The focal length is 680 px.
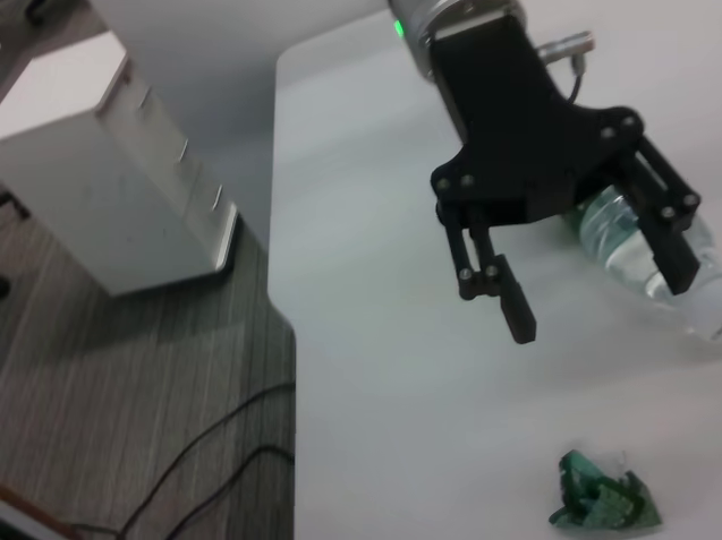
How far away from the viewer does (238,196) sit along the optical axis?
96.6cm

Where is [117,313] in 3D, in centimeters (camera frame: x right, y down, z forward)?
(-64.2, 11.4, 182.8)

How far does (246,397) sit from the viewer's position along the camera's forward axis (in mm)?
1461

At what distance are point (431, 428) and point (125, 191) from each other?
1330mm

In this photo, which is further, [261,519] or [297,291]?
[261,519]

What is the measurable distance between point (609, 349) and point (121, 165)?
1334 mm

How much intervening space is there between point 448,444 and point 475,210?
16.9 cm

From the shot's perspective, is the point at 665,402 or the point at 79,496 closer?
the point at 665,402

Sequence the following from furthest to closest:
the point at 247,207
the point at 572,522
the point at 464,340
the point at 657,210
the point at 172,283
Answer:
the point at 172,283, the point at 247,207, the point at 464,340, the point at 572,522, the point at 657,210

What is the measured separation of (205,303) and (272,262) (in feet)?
3.977

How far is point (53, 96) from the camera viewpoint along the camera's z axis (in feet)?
4.986

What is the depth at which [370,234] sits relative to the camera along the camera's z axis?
21.00 inches

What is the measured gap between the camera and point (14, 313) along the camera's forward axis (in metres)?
2.016

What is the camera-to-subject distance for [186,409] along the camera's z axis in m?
1.502

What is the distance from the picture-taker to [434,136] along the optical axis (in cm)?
59.1

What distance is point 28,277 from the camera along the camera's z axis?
6.915 feet

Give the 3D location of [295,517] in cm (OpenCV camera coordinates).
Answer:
(-3.7, 14.2, 39.4)

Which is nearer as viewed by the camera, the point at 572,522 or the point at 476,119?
the point at 476,119

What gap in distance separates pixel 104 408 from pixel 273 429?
47.2 cm

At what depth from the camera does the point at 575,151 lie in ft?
0.888

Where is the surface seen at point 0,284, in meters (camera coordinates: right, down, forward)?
(-1.087, 0.045, 2.103)

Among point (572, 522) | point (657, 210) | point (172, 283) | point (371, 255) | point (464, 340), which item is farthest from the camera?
point (172, 283)

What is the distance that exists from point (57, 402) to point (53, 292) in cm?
44.1
